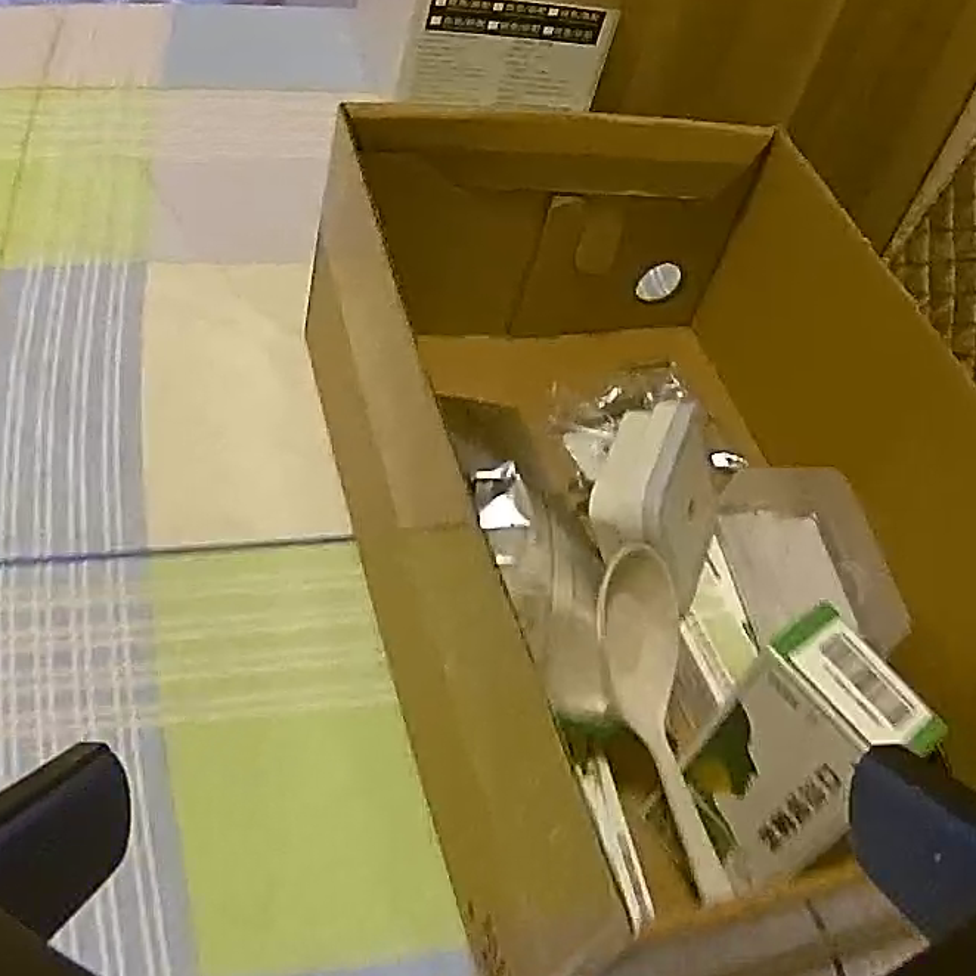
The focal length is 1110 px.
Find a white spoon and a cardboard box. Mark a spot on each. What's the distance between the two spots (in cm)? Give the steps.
White spoon: pixel (640, 595), depth ~ 39.2 cm
Cardboard box: pixel (492, 256), depth ~ 49.7 cm
Difference across the image ~ 15.4 cm
Depth difference = 49.7 - 39.2 = 10.5 cm
Straight-line distance = sqrt(difference across the image**2 + depth difference**2) = sqrt(15.4**2 + 10.5**2) = 18.6 cm
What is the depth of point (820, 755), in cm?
30.2
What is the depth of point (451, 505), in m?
0.307
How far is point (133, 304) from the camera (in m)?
0.498
